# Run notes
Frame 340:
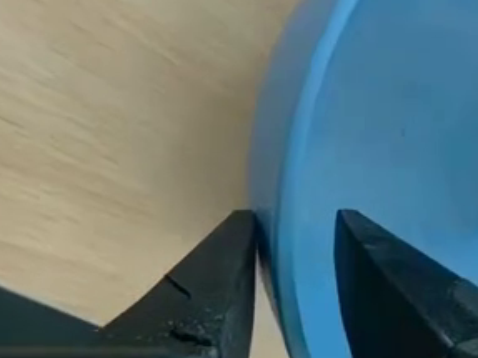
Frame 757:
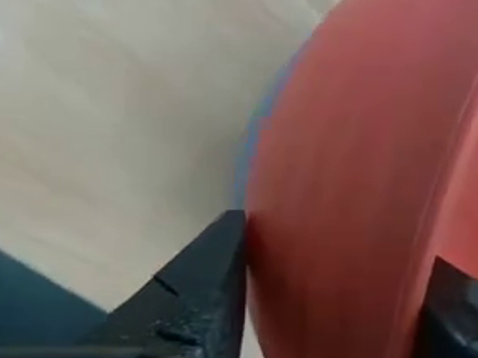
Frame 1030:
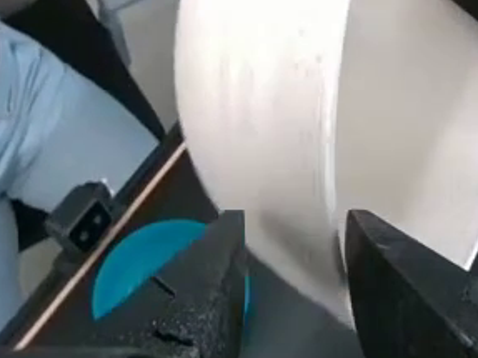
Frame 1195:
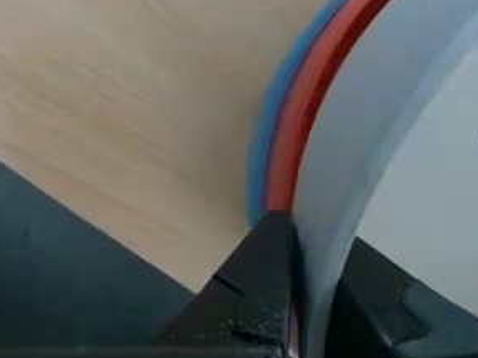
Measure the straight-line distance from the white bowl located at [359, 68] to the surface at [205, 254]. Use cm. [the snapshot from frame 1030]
13.7 centimetres
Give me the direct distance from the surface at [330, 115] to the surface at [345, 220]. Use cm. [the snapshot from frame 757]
2.0 centimetres
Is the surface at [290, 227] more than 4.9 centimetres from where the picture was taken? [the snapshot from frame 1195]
Yes
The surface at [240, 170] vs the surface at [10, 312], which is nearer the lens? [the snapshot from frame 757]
The surface at [240, 170]
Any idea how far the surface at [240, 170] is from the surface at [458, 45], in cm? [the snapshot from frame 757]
14.7 centimetres
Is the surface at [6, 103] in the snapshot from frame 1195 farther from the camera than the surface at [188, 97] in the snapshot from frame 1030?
Yes
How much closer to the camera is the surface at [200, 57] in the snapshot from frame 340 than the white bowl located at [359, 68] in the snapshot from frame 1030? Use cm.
4.7 centimetres
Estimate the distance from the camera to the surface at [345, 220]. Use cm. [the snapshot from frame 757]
7.9 centimetres
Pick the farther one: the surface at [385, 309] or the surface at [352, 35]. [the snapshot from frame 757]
The surface at [352, 35]
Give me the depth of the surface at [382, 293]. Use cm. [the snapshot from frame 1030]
8.5 centimetres
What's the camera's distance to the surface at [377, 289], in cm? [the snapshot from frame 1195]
7.3 centimetres
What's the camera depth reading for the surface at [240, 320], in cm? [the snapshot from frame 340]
7.5 centimetres
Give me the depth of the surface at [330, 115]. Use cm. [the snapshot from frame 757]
9.0 centimetres
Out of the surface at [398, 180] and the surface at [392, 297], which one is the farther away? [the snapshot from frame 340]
The surface at [398, 180]
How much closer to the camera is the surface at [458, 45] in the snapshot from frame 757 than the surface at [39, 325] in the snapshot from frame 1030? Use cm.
38.6 centimetres
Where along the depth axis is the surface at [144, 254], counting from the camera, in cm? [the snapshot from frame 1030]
45.8 centimetres
